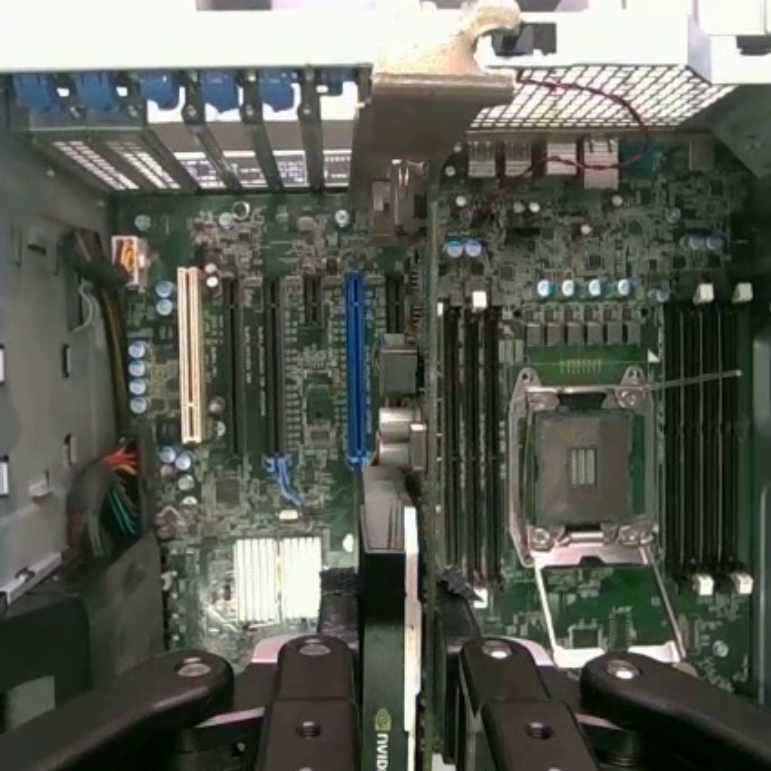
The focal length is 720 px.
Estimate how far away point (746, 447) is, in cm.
37.3
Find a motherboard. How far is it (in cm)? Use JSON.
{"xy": [556, 340], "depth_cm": 36.6}
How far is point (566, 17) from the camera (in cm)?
21.5
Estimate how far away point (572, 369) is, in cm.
37.0
